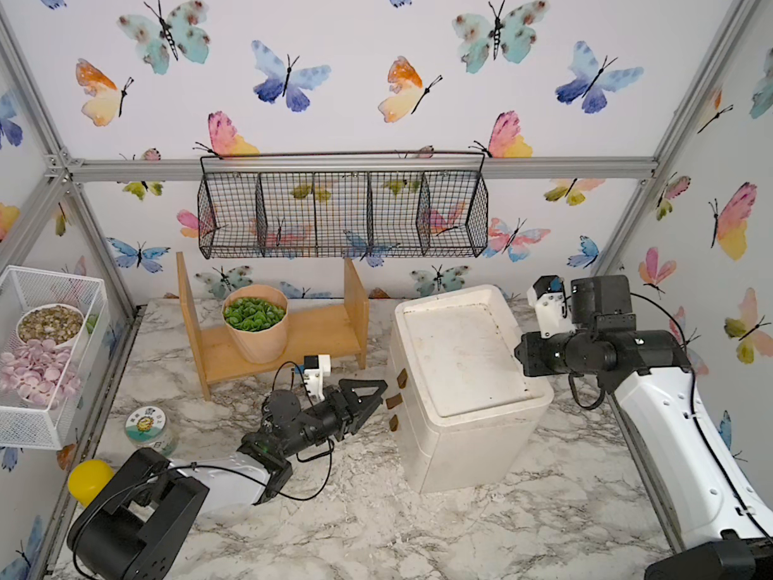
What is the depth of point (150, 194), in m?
1.020
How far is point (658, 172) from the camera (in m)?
0.945
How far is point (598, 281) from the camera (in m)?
0.588
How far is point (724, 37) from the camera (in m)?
0.774
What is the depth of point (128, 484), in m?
0.494
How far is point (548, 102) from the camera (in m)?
0.889
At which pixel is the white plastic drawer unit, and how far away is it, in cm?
(469, 419), 73.1 cm
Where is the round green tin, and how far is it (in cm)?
(145, 424), 92.1 cm
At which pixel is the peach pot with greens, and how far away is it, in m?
(256, 316), 0.938 m
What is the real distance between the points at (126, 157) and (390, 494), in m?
0.850
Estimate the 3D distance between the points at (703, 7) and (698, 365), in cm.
58.8
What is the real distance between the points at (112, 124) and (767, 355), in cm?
118.0
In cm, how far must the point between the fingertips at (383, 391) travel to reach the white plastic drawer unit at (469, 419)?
14.9
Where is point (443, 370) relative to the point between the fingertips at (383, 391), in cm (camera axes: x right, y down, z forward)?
10.1, -3.5, 0.1
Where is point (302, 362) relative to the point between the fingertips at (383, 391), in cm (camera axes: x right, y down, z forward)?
-13.8, -4.9, 0.5
